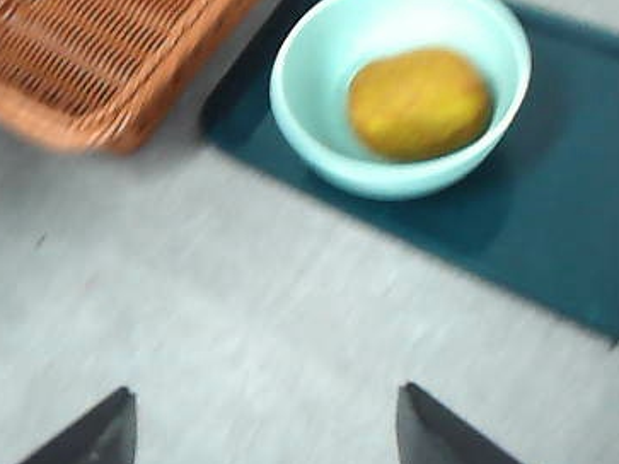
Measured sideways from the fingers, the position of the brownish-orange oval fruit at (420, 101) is 7.6cm to the right.
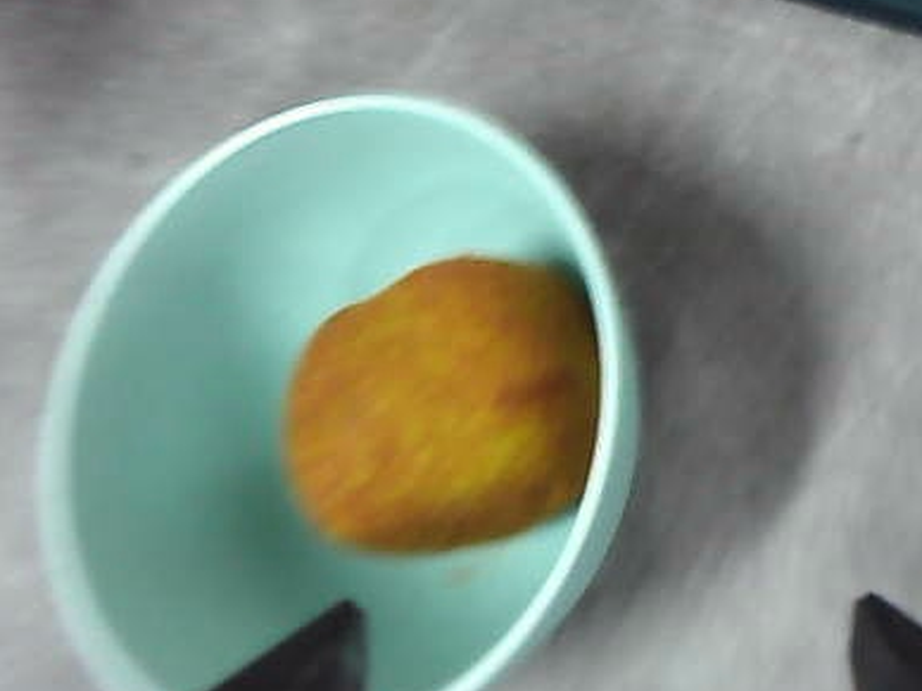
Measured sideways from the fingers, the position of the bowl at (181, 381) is 9.1cm to the left.
